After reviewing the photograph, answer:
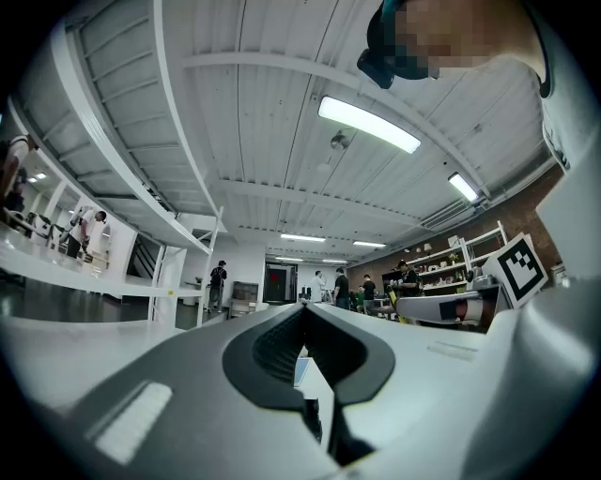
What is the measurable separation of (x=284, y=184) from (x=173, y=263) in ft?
6.574

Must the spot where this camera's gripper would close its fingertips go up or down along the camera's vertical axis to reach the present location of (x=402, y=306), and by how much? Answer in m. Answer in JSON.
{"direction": "down", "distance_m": 0.039}

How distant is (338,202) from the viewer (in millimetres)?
2683

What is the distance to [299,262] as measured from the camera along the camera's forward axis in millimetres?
5513

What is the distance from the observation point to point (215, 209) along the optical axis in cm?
133.8

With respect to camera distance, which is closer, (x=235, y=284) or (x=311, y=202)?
(x=311, y=202)

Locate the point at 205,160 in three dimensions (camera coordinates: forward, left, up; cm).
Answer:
(161.5, 133.2, 104.7)

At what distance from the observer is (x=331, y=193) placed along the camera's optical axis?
8.482 feet

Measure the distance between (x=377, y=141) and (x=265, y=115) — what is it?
4.704 feet

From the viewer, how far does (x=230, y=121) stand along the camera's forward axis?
1315 mm

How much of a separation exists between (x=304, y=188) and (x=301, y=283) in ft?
13.037

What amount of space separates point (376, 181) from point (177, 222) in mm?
2716

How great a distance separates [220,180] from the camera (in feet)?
7.223

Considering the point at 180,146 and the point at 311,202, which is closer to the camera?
the point at 180,146

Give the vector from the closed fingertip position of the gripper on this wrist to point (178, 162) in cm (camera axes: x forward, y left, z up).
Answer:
(62.3, 85.2, 56.1)

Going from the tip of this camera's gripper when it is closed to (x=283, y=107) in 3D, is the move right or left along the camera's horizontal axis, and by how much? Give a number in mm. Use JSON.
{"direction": "left", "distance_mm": 201}

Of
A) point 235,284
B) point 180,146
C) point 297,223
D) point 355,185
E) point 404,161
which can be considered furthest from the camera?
point 235,284

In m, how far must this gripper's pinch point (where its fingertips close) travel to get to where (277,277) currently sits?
6.375

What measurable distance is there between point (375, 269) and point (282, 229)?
3988mm

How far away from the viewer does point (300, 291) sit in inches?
222.43

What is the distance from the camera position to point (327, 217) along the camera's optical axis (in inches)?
130.39

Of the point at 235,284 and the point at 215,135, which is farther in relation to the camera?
the point at 235,284

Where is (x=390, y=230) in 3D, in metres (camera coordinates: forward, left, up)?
(3.818, -2.666, 0.165)

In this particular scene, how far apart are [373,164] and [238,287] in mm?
4729

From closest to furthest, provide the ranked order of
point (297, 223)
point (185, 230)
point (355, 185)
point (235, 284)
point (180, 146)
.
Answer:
point (180, 146), point (185, 230), point (355, 185), point (297, 223), point (235, 284)

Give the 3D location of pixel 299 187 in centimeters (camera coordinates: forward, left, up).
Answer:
(244.7, 3.2, 87.2)

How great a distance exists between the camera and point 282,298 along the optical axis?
584.9 centimetres
